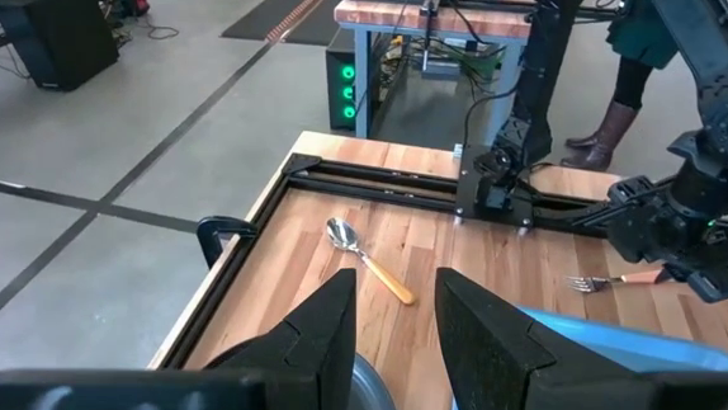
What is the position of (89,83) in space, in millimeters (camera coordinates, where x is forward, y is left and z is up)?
(3010, 2018, 894)

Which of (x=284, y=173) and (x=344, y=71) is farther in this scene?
(x=344, y=71)

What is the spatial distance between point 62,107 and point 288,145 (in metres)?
1.663

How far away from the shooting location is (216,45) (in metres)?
3.559

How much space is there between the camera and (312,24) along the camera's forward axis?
393.4cm

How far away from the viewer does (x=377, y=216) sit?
0.713 meters

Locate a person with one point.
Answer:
(633, 48)

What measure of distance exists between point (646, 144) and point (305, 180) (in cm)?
229.7

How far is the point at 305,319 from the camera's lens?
0.074 meters

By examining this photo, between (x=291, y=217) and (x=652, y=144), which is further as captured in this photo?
(x=652, y=144)

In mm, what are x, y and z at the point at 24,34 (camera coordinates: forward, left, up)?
(2733, 2257, 1130)

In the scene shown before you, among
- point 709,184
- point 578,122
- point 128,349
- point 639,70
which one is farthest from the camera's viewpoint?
point 578,122

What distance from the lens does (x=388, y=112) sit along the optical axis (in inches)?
101.12

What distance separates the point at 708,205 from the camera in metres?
0.431

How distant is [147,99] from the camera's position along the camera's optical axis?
2823 millimetres

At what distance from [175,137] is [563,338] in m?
2.691

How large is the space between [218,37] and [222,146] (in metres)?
1.816

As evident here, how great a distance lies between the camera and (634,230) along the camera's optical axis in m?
0.476
